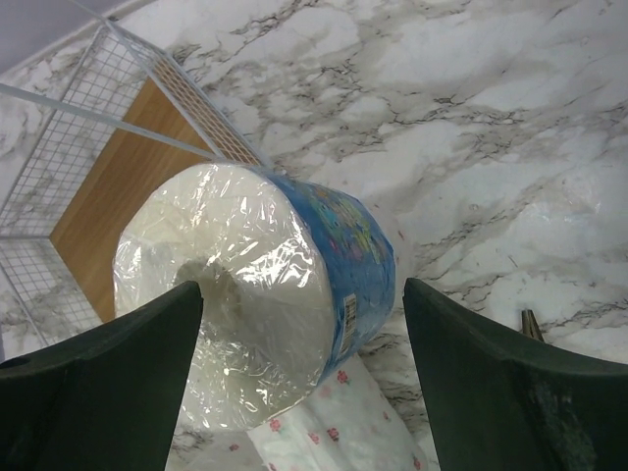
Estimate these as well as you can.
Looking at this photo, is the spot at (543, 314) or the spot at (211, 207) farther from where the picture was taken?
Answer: The spot at (543, 314).
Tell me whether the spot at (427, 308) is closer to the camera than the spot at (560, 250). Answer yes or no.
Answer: Yes.
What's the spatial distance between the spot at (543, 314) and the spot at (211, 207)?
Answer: About 27.3 centimetres.
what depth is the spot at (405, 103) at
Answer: About 33.4 centimetres.
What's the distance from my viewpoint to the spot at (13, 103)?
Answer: About 55.2 centimetres.
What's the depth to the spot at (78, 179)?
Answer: About 50.4 centimetres.
